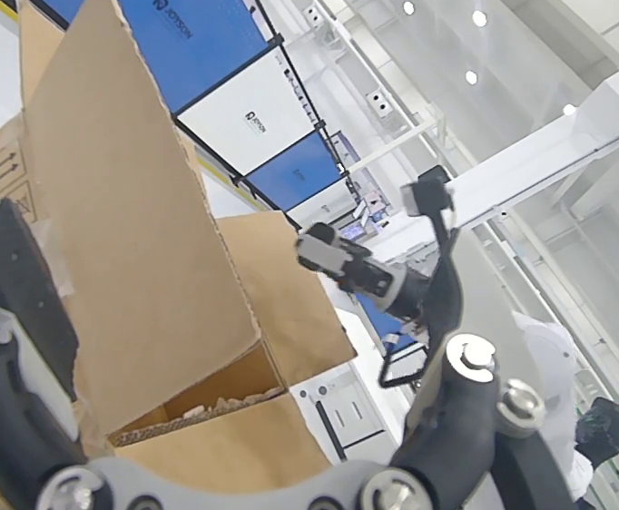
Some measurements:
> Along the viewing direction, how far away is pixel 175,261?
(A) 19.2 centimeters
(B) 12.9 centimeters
A
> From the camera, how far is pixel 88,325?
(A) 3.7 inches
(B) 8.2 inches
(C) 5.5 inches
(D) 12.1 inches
B
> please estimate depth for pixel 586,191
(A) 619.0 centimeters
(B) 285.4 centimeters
A
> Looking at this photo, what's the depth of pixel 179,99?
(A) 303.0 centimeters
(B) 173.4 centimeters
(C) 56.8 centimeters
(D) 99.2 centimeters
A
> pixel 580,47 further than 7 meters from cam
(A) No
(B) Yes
A
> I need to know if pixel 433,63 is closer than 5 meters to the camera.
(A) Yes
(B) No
B
